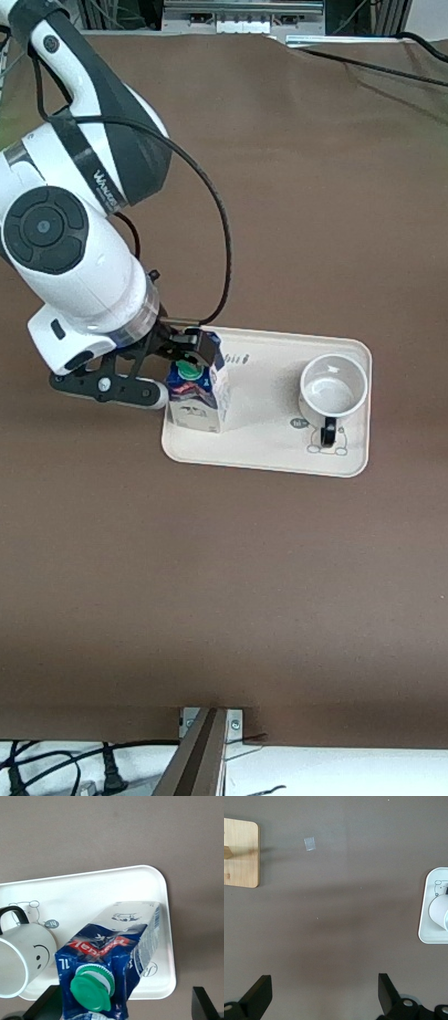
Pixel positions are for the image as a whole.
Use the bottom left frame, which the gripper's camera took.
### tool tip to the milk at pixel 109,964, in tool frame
1.4 cm to the left, 2.0 cm up and 0.4 cm forward.

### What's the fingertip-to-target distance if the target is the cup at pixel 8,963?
~27.8 cm.

